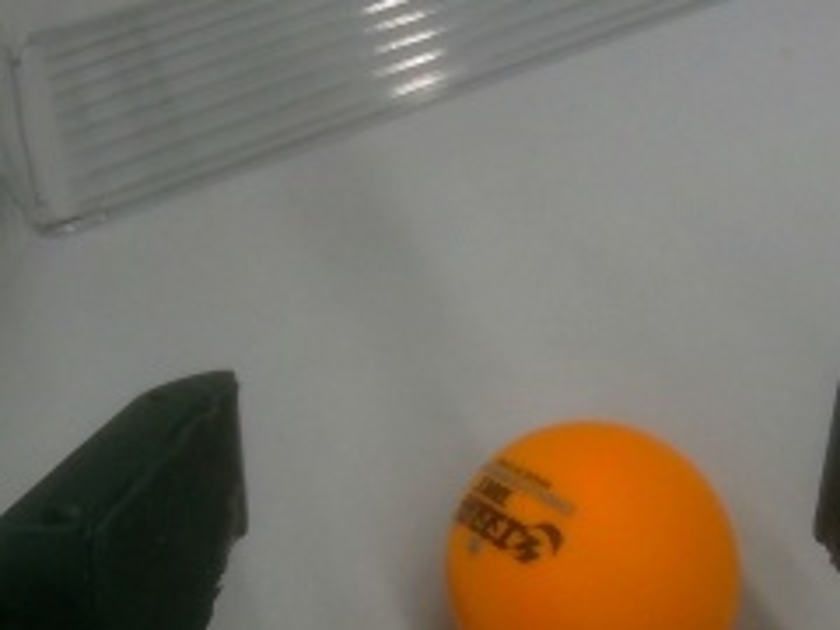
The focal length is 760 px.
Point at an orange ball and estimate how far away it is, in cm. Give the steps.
Location: (593, 565)
Edges: (449, 572), (736, 572)
Apparent size = 736 - 449 = 287 px
Physical size ~ 3.7 cm
Depth = focal length * physical size / apparent size = 760 * 3.7 / 287 = 9.8 cm
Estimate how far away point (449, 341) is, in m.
0.158
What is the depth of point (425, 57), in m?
0.211
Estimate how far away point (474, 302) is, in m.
0.164
